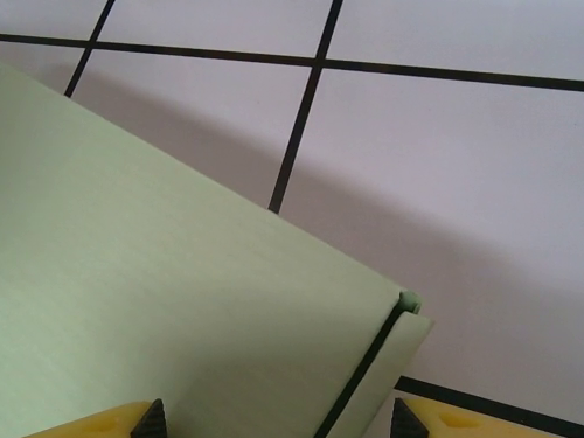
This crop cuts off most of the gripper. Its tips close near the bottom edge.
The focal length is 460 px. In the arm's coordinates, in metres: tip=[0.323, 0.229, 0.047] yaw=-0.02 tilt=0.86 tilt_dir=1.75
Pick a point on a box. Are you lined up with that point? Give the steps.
Box: pixel (70, 285)
Going straight down, the gripper lands at: (278, 425)
Gap right in the image ≈ -0.051 m
Gap up in the image ≈ 0.033 m
Image right, in the arm's axes = (cos(yaw), sin(yaw)) = (cos(-0.02), sin(-0.02)) = (1.000, -0.020)
Image up, in the arm's axes = (-sin(yaw), cos(yaw)) = (0.020, 1.000)
Move = gap right × image right + gap up × image up = -0.051 × (1.000, -0.020) + 0.033 × (0.020, 1.000) = (-0.050, 0.034) m
Goal = tip + move = (0.323, 0.229) + (-0.050, 0.034) = (0.273, 0.263) m
Length of the move = √((-0.050)² + 0.034²) = 0.060 m
Lined up (within 0.02 m)? 0.060 ≥ 0.02, so no
